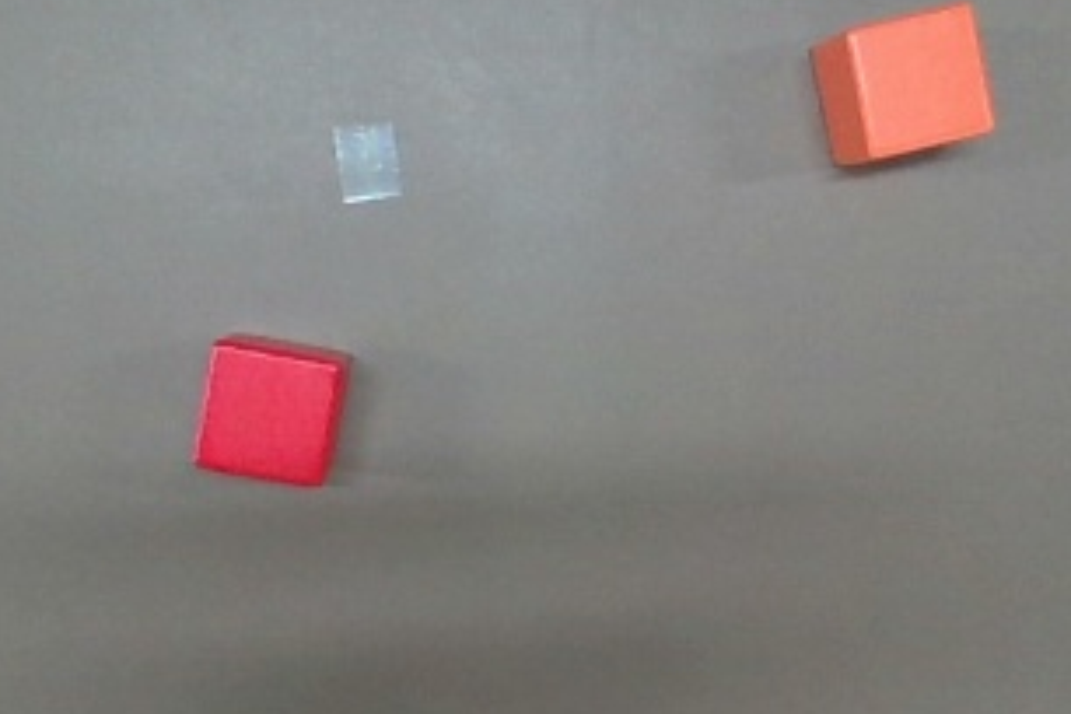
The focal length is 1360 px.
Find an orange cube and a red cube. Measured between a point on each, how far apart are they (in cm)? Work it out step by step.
Orange cube: at (904, 85), depth ~ 50.7 cm
Red cube: at (274, 411), depth ~ 50.8 cm
Difference across the image ~ 26.5 cm
Depth difference = 50.8 - 50.7 = 0.1 cm
Distance = sqrt(difference across the image**2 + depth difference**2) = sqrt(26.5**2 + 0.1**2) = 26.5 cm
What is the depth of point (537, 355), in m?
0.559
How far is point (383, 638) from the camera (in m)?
0.569
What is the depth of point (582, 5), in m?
0.545
